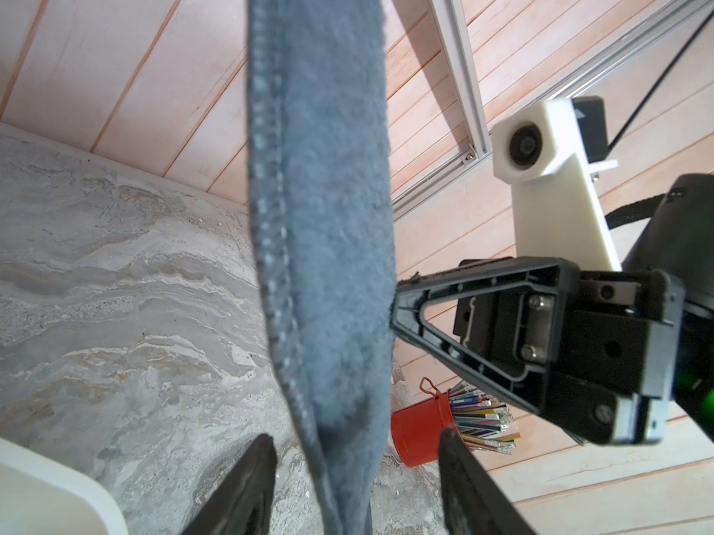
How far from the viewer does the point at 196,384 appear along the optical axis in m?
0.286

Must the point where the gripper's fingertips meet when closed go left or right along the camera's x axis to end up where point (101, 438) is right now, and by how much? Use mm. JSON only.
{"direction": "left", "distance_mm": 184}

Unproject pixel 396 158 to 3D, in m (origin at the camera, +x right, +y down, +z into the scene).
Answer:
(0.079, -0.202, 0.602)

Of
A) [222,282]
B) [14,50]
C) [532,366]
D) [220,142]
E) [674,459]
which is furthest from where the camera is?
[674,459]

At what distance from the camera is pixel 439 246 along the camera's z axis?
0.706 m

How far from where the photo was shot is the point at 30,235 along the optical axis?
0.237m

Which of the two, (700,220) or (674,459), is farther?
(674,459)

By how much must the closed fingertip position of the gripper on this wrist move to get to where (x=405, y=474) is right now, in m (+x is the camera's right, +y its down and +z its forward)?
(0.080, 0.270, 0.398)

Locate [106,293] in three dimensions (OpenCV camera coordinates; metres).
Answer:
(-0.217, 0.021, 0.261)

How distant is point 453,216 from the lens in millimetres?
694

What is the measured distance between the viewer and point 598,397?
0.367 ft

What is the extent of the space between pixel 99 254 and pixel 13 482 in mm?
183

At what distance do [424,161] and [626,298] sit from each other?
574 mm

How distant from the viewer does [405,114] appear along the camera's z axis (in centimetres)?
51.1

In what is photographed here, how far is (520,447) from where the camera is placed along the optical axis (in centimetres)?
60.2

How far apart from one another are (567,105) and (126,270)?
1.156 ft

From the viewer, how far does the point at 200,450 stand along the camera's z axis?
0.261 m

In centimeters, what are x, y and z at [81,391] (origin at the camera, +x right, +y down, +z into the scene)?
(-20.0, 8.5, 21.7)

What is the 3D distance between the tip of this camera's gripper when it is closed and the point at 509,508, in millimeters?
45

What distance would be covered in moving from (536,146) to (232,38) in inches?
12.44

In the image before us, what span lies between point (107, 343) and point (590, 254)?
1.100ft

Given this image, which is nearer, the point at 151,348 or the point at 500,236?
the point at 151,348

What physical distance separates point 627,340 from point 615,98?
0.678 metres

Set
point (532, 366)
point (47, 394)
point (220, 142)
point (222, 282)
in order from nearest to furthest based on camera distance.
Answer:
point (532, 366), point (47, 394), point (222, 282), point (220, 142)

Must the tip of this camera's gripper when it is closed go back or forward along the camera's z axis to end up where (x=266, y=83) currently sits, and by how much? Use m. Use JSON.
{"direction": "back", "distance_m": 0.045}

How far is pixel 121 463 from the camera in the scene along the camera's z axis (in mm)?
215
